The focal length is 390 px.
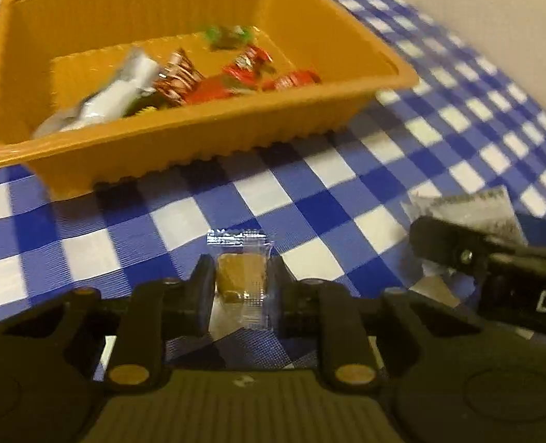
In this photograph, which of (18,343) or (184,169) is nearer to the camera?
(18,343)

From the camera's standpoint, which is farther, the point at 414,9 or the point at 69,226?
the point at 414,9

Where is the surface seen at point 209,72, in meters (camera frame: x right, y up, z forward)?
(-0.053, 0.125, 0.303)

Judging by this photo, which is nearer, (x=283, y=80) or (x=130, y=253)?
(x=130, y=253)

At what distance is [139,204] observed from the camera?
0.22 m

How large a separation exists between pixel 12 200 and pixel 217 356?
0.15 m

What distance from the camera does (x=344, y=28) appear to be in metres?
0.27

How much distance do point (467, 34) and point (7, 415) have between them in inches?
23.44

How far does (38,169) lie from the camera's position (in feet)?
0.57

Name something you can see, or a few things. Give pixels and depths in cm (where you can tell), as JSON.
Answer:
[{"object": "small clear-wrapped caramel candy", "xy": [241, 276]}, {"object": "orange tray", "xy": [196, 149], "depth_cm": 22.5}]

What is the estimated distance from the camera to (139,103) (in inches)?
9.40

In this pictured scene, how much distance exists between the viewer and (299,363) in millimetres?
185

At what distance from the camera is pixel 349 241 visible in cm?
23.2

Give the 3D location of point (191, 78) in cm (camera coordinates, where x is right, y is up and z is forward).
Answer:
(-6.0, 10.5, 26.6)

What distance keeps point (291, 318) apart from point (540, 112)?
1.576 ft

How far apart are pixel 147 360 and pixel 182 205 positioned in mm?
165

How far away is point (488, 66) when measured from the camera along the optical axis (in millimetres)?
431

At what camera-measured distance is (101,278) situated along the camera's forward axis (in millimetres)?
189
